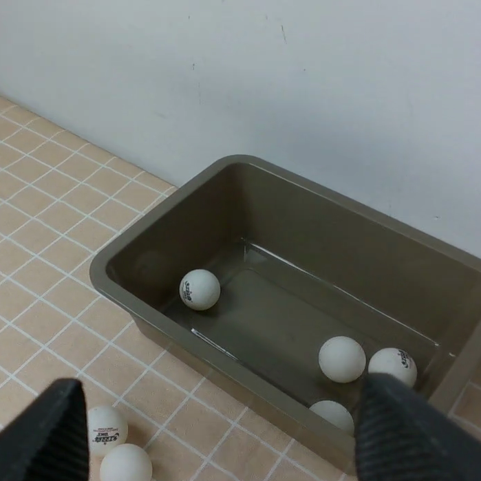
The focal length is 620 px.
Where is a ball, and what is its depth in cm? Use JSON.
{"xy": [343, 356], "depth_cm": 54.0}
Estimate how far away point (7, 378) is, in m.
0.567
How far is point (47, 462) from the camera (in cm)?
9.1
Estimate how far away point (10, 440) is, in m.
0.091
